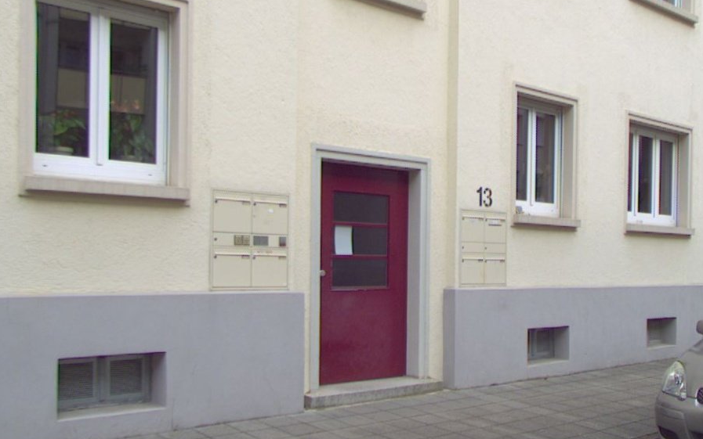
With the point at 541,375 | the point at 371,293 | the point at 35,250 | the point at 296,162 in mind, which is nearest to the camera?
the point at 35,250

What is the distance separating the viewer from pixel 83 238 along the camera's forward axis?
5.76m

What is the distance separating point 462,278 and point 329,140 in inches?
83.2

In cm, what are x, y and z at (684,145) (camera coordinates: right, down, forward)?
(498, -107, 1156)

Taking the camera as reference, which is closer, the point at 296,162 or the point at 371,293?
the point at 296,162

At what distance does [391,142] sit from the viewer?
791cm

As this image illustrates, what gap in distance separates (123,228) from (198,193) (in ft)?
2.27

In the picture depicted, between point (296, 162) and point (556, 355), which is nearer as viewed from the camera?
point (296, 162)

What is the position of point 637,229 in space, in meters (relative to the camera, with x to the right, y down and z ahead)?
(3.90, 0.14, 10.49)

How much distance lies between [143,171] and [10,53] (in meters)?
1.28

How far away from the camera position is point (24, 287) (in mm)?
5505

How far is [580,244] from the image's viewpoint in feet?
31.7

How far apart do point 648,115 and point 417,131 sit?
432cm

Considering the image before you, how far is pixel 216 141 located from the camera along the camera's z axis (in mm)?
6500

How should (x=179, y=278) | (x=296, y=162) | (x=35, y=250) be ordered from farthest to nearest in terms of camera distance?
(x=296, y=162) > (x=179, y=278) > (x=35, y=250)

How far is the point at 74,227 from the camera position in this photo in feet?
18.7

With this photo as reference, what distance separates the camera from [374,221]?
30.1 ft

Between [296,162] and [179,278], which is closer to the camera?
[179,278]

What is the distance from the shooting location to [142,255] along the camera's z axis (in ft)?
19.9

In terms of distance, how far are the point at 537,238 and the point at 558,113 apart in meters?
1.67

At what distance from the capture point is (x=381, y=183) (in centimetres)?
802

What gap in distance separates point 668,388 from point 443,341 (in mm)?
2685

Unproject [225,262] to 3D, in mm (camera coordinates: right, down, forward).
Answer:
(-1047, 347, 6471)
